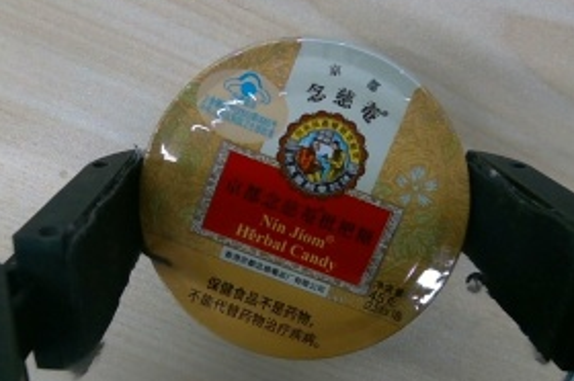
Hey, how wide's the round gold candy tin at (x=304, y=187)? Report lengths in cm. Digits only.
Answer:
6.0
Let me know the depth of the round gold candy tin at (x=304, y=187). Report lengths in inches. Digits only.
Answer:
3.7
